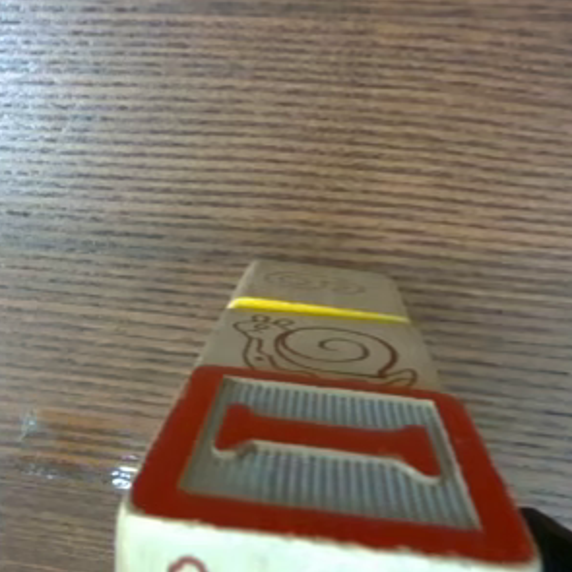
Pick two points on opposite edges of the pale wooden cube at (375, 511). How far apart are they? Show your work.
True size ≈ 3.1 cm
Endpoints: (121, 511), (516, 511)
Apparent size = 516 − 121 = 395 px
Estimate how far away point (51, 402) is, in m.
0.149
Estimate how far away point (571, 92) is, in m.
0.116
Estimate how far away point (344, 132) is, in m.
0.123
